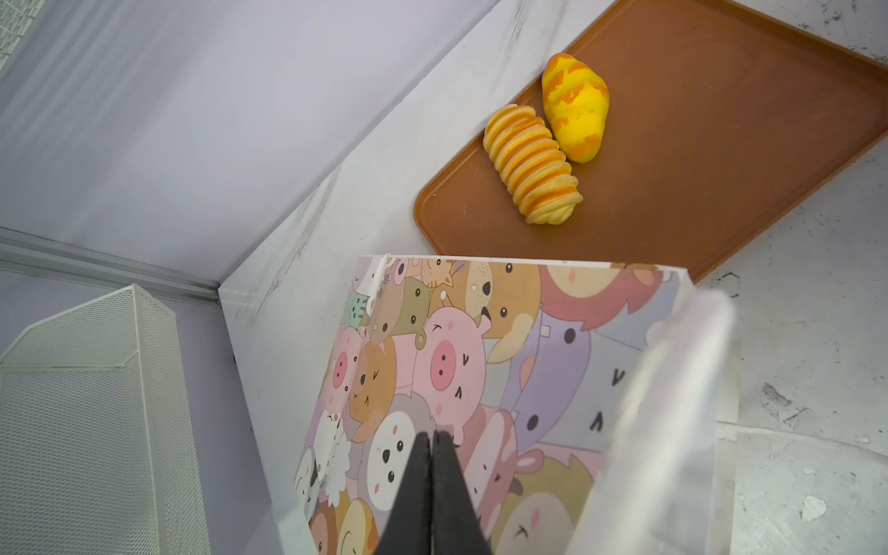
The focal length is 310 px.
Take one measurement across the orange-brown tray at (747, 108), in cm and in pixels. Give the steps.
True span ≈ 27.8 cm
Opposite edges: (571, 45), (734, 252)
Span in pixels = sqrt((734 - 571)^2 + (252 - 45)^2) = 263 px
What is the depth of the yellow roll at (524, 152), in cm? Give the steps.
True span ≈ 14.5 cm
Opposite edges: (499, 109), (564, 221)
Span in pixels = sqrt((564 - 499)^2 + (221 - 109)^2) = 129 px
Distance from the camera = focal length * true span / span in pixels = 310 * 14.5 / 129 = 34.8 cm
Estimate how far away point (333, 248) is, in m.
0.47
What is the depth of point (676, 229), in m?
0.29
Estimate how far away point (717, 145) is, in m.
0.29
